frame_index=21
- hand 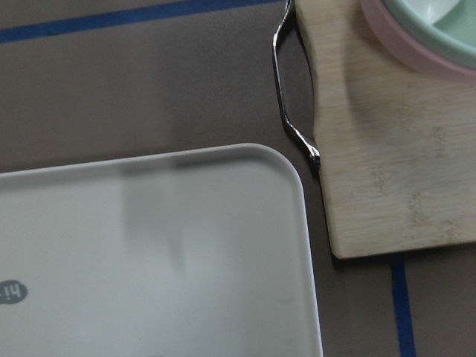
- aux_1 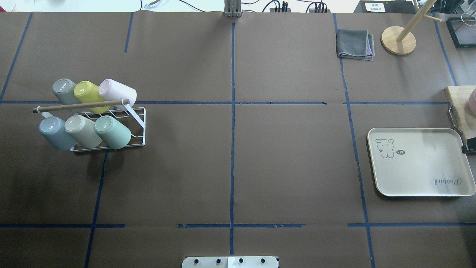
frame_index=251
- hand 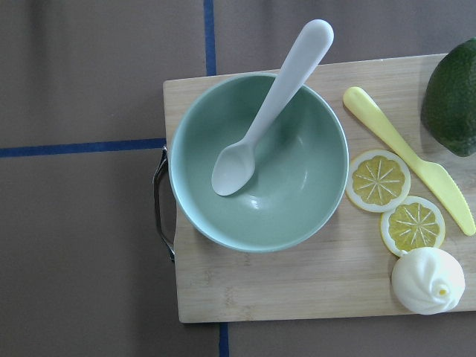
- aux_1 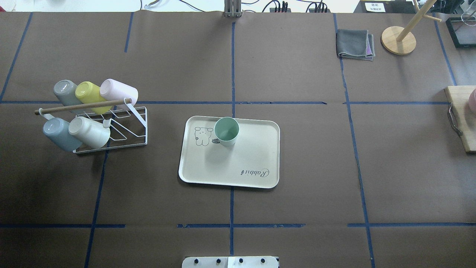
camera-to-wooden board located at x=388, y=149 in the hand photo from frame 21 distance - 0.210m
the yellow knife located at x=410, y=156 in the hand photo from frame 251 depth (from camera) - 0.320m
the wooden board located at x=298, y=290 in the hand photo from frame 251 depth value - 0.329m
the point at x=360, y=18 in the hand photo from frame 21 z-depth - 0.207m
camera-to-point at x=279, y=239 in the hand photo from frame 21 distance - 0.227m
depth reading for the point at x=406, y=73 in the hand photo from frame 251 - 0.324m
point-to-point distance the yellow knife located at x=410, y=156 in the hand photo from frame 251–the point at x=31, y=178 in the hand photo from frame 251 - 0.385m
